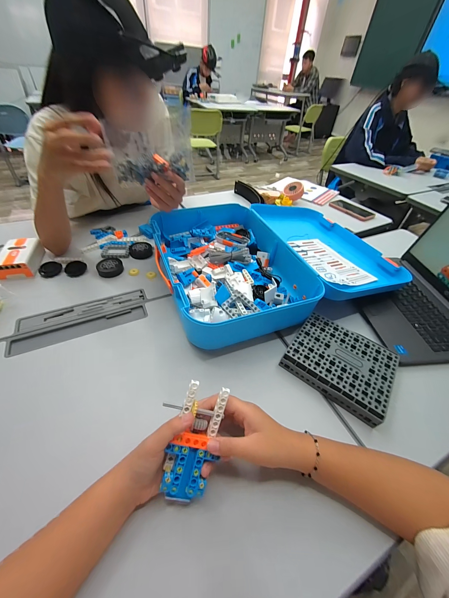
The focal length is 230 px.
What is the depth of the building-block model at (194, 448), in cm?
28.3
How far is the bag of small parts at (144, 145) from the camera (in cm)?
44.5
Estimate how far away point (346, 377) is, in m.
0.410
